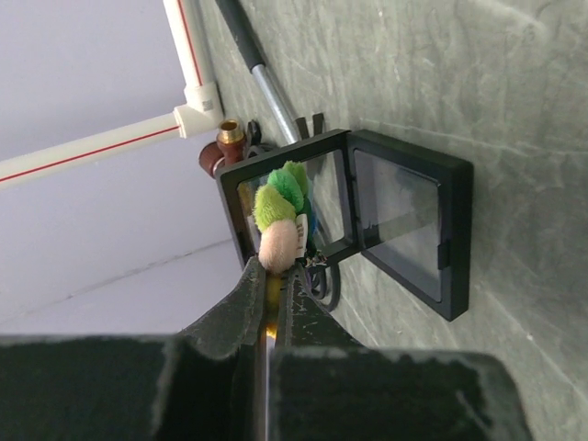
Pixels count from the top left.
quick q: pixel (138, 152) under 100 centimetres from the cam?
yes
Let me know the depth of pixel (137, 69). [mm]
425 millimetres
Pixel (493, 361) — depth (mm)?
34 millimetres
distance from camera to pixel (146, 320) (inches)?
17.1 inches
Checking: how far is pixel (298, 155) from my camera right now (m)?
0.192 metres
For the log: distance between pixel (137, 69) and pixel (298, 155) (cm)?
31.7 centimetres
